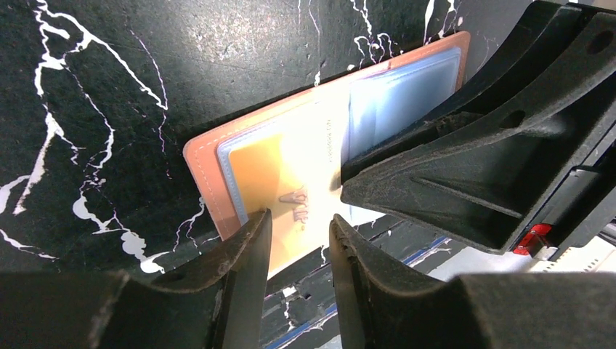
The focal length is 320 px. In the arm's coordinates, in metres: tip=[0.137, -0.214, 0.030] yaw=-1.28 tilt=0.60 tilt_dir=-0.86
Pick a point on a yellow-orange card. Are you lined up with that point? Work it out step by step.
Yellow-orange card: pixel (290, 167)
Going straight down, the gripper lands at: (287, 203)
Offset right in the image ≈ 0.003 m
Offset up in the image ≈ 0.020 m
Image right, in the arm's axes = (cos(yaw), sin(yaw)) = (cos(-1.28), sin(-1.28)) = (0.287, -0.958)
Image up, in the arm's axes = (-sin(yaw), cos(yaw)) = (0.958, 0.287)
Move = offset right × image right + offset up × image up = 0.003 × (0.287, -0.958) + 0.020 × (0.958, 0.287) = (0.020, 0.003) m
Goal = tip + move = (0.137, -0.214) + (0.020, 0.003) = (0.157, -0.211) m
Distance to move = √(0.020² + 0.003²) = 0.02022 m
Lined up (within 0.02 m)? 0.02022 ≥ 0.02, so no
